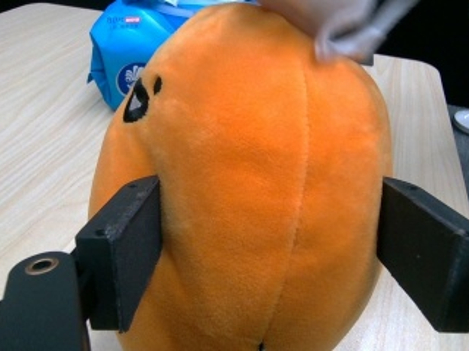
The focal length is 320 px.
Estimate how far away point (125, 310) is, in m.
0.065
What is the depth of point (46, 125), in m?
0.267
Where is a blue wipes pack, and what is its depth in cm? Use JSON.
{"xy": [137, 25], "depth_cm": 24.7}
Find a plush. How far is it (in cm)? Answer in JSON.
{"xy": [251, 122], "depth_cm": 7.2}
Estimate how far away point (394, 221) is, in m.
0.082
